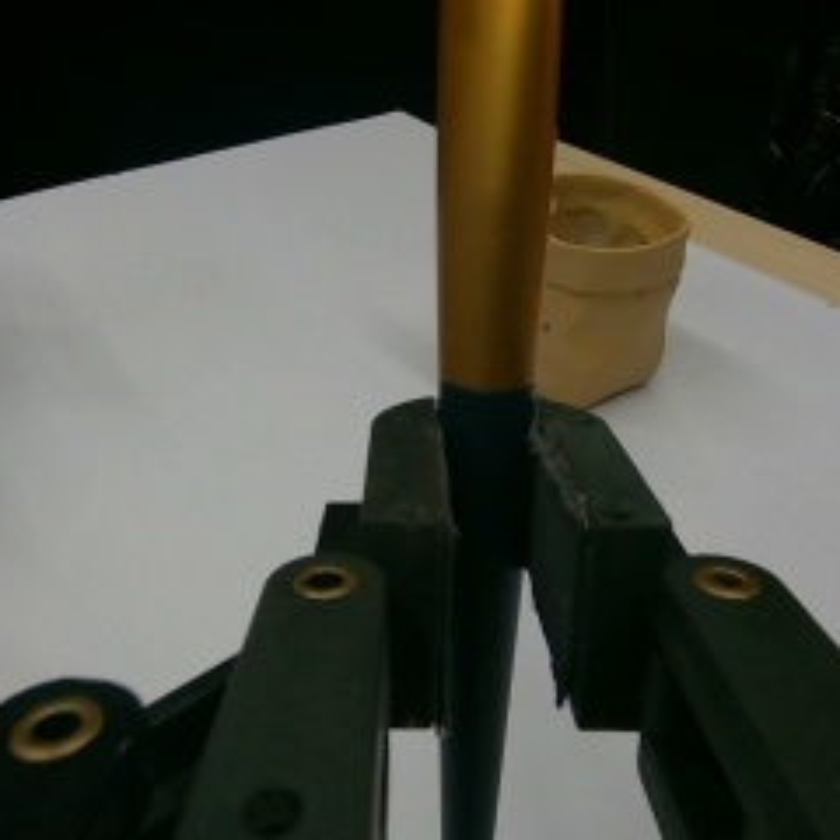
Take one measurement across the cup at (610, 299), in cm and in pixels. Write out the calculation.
Real size: about 9.6 cm
Edge pixels: (600, 399), (623, 180)
Size in the image = sqrt((623 - 600)^2 + (399 - 180)^2) = 220 px
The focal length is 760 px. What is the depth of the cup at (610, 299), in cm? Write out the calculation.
Distance = focal length * real size / size in the image = 760 * 9.6 / 220 = 33.2 cm
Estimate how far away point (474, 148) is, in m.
0.071
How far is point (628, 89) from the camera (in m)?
1.412
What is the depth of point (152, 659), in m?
0.233
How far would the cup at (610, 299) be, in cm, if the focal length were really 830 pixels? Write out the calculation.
Distance = focal length * real size / size in the image = 830 * 9.6 / 220 = 36.2 cm
